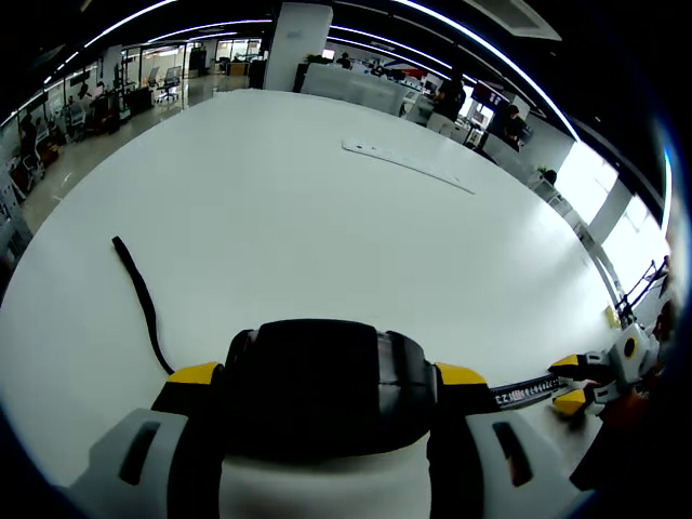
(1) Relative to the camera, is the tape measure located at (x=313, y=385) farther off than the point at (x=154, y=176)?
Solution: no
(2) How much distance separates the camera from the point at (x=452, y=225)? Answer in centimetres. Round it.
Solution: Looks like 29 centimetres.
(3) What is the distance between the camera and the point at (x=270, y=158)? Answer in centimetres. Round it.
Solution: Its depth is about 28 centimetres.
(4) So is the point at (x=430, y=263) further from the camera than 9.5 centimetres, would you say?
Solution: yes
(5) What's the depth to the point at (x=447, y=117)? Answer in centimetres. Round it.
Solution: Roughly 206 centimetres from the viewpoint.
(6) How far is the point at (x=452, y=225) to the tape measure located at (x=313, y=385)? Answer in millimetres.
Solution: Roughly 298 millimetres in a straight line.
